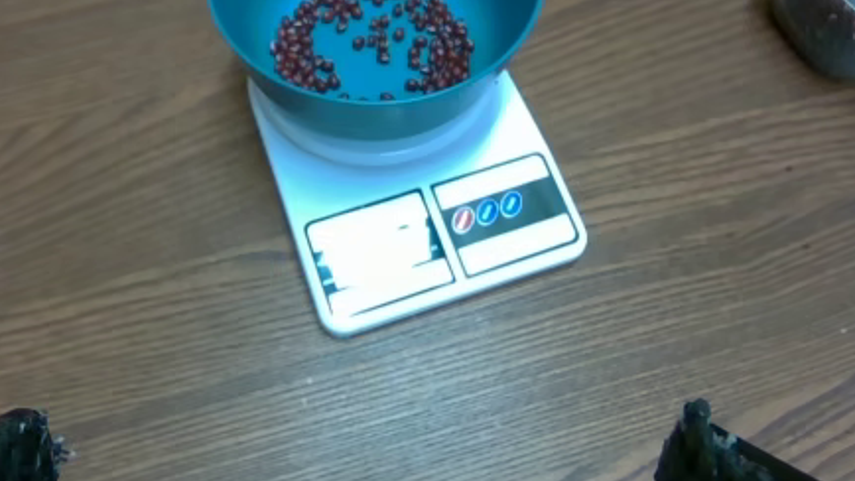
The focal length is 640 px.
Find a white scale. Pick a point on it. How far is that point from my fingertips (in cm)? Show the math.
Where the fingertips would meet: at (360, 448), depth ~ 9.5 cm
White scale: at (432, 213), depth ~ 34.9 cm
Ahead = object depth - fingertip depth = 34.9 - 9.5 = 25.4 cm
Right of the fingertips ~ 3.7 cm
Down from the fingertips ~ -3.8 cm
Total distance = sqrt(ahead**2 + right**2 + down**2) = sqrt(25.4**2 + 3.7**2 + (-3.8)**2) = 25.9 cm
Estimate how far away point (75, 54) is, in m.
0.422
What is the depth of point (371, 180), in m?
0.354
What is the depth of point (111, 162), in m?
0.387
